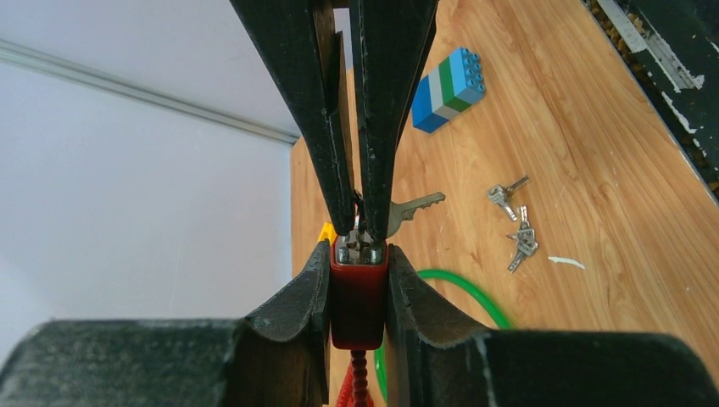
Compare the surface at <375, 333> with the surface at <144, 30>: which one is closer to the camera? surface at <375, 333>
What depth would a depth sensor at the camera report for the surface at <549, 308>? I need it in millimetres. 327
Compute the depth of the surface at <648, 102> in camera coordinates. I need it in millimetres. 293
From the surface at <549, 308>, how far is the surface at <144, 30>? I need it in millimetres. 842
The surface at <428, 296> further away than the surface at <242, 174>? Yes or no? No.
